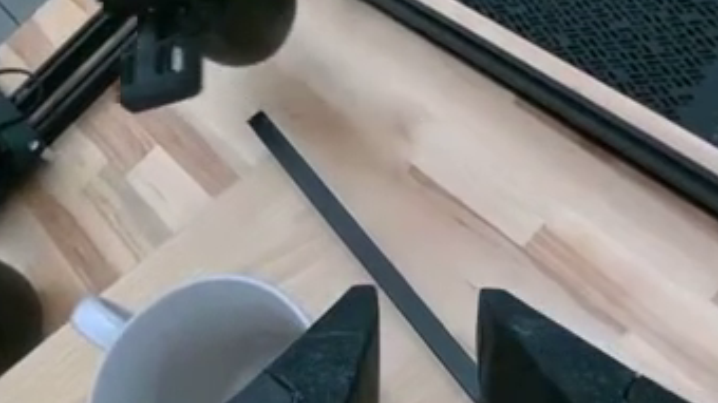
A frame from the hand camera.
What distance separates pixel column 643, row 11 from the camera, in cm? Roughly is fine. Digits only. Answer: 85
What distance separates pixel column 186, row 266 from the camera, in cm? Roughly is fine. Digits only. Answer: 40
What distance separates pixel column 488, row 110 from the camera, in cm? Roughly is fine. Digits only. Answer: 55
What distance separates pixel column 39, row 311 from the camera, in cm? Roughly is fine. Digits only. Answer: 58
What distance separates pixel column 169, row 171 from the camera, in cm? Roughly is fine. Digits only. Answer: 62
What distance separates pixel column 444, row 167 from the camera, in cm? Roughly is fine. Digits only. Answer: 54
